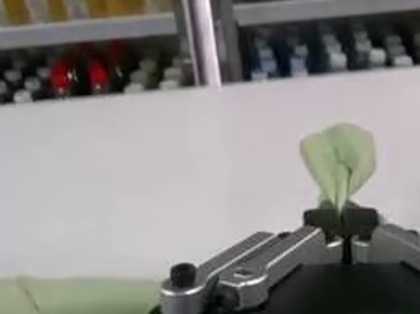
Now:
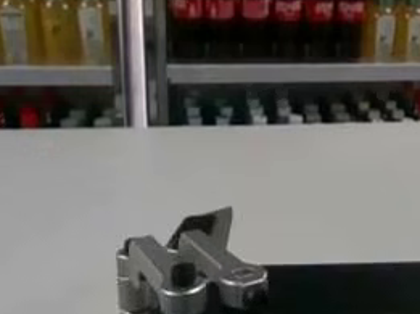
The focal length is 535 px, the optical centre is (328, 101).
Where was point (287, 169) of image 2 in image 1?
[389, 135]
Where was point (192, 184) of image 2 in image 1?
[274, 163]
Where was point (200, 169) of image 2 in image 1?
[282, 141]
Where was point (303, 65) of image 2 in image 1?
out of view
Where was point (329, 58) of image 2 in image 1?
out of view
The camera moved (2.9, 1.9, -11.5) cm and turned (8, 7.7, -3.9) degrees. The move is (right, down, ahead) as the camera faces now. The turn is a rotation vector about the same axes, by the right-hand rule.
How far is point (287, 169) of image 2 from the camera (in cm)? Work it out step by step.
In image 1: (389, 135)
Lens distortion: small
Corrected for the turn = (389, 135) rotated by (-8, -7.7, 3.9) degrees = (312, 212)
Parallax in y = 212 - 169 = 43 px
Pixels from centre = 212 - 101 = 111 px
Depth = (focal length * move down - pixels from centre * move ahead) / parallax = (535 * 1.9 - 111 * (-11.5)) / 43 = (1016.5 - (-1276.5)) / 43 = 2293 / 43 = 53.3 cm
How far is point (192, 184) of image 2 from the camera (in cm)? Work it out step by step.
In image 1: (274, 163)
Lens distortion: small
Corrected for the turn = (274, 163) rotated by (-8, -7.7, 3.9) degrees = (190, 236)
Parallax in y = 236 - 184 = 52 px
Pixels from centre = 236 - 101 = 135 px
Depth = (focal length * move down - pixels from centre * move ahead) / parallax = (535 * 1.9 - 135 * (-11.5)) / 52 = (1016.5 - (-1552.5)) / 52 = 2569 / 52 = 49.4 cm
